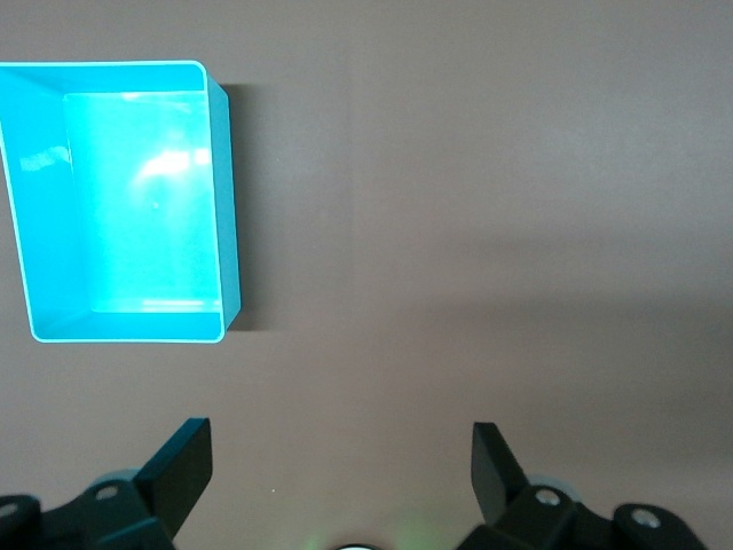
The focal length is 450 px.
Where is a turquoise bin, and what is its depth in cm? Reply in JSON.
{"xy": [118, 148], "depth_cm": 59.6}
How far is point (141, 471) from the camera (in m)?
0.117
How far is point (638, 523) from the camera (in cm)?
9.4
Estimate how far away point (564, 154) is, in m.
0.586
